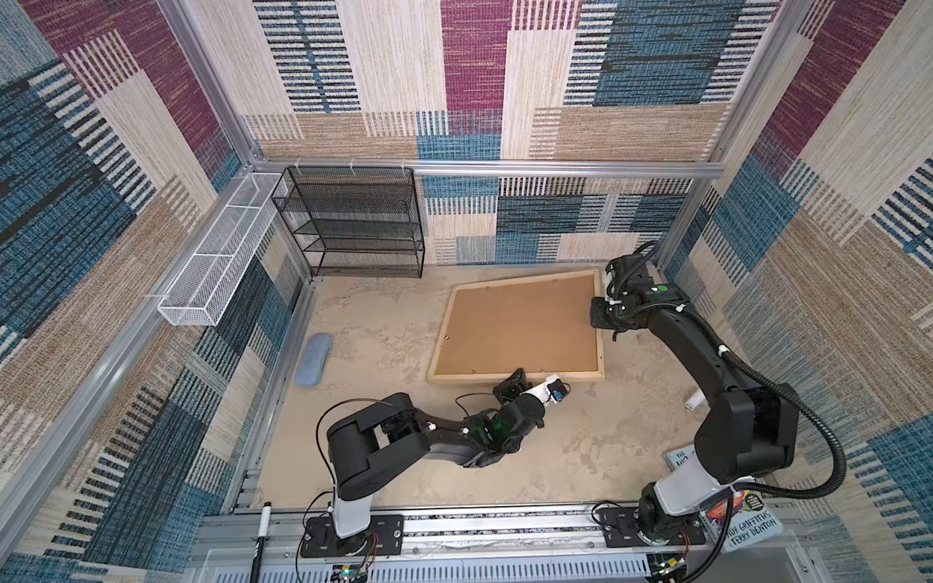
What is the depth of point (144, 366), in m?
0.65
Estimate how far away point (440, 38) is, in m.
0.75
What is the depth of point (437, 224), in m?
1.15
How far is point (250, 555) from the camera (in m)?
0.72
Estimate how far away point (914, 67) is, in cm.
54.2
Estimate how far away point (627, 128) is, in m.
0.92
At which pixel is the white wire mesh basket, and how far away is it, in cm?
(196, 296), 71.1 cm
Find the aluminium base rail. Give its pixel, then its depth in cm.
(458, 547), 73.6 cm
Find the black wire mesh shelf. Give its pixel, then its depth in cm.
(348, 220), 112.1 cm
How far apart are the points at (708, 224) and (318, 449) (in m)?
1.10
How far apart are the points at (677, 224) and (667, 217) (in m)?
0.04
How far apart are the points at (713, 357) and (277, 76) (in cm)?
99.2
